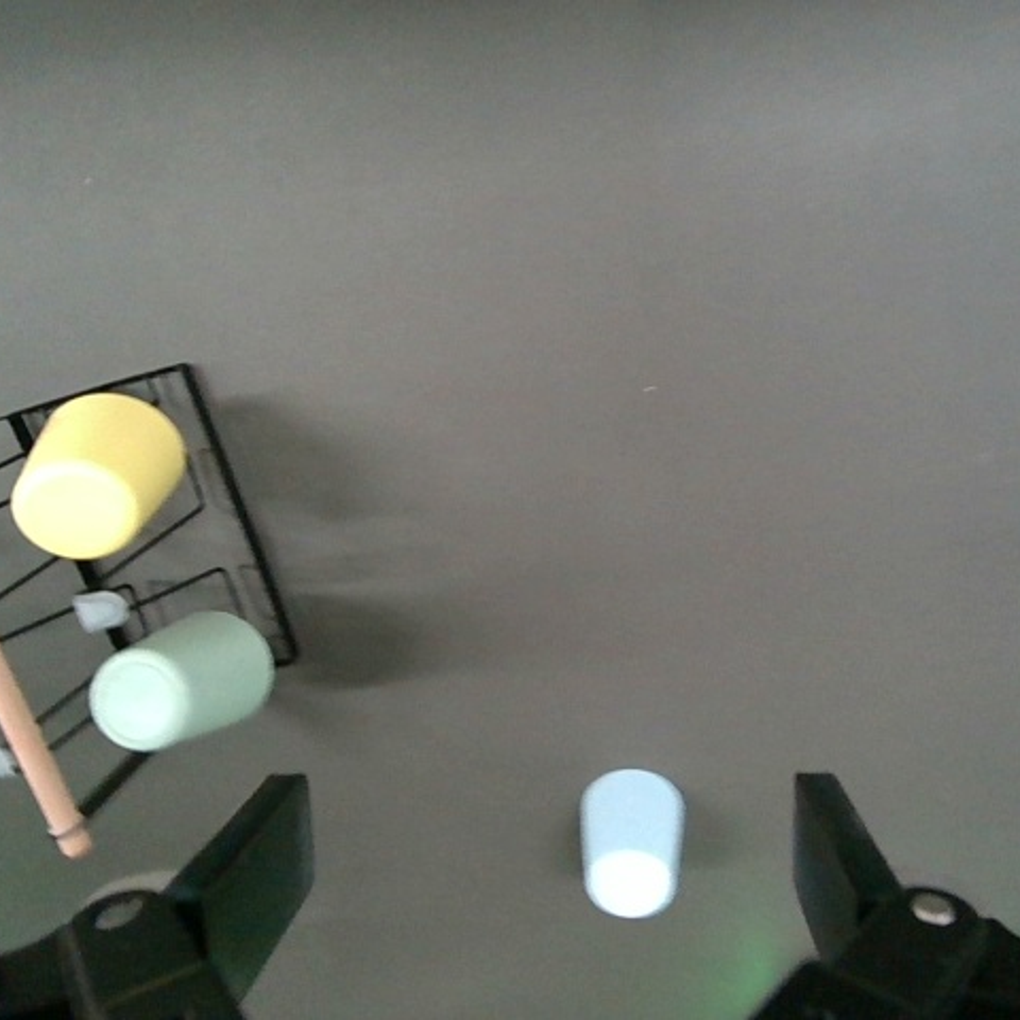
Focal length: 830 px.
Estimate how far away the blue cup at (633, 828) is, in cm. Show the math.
Actual span ≈ 10.5 cm
Endpoints: (633, 770), (633, 919)
Span in pixels = 919 − 770 = 149 px
Depth = focal length × actual span ÷ span in pixels = 830 × 10.5 ÷ 149 = 58.5 cm
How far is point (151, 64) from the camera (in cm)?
49.3
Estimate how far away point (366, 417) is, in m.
0.557
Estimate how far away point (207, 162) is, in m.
0.509
